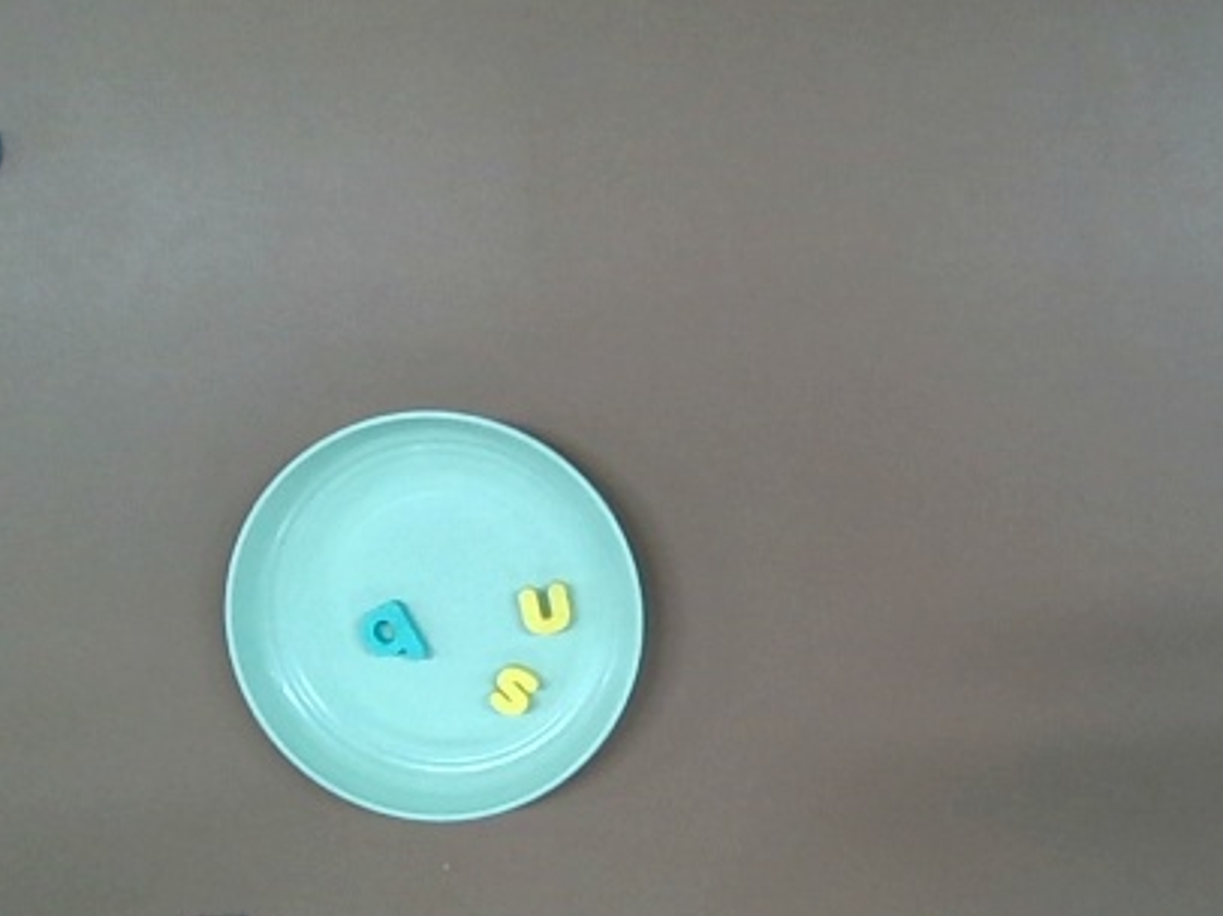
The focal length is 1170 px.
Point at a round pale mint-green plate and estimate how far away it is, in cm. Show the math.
Location: (444, 516)
Edge pixels: (287, 468), (583, 764)
Apparent span = sqrt((583 - 287)**2 + (764 - 468)**2) = 419 px
Real span ~ 19.8 cm
Depth = focal length * real span / apparent span = 1170 * 19.8 / 419 = 55.3 cm
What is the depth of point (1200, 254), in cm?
54.9
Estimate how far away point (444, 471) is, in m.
0.560
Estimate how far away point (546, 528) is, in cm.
56.4
